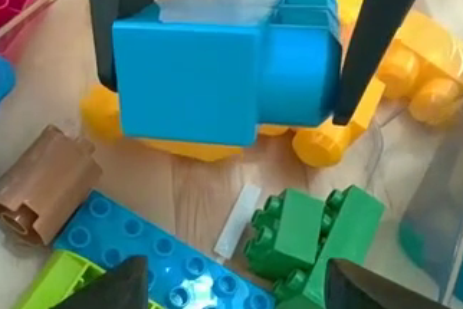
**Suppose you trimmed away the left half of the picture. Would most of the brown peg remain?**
No.

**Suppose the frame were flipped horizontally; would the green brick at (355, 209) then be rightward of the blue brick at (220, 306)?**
No.

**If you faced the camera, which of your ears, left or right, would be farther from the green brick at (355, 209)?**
Right.

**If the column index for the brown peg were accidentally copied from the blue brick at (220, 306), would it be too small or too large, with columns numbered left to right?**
Too large.

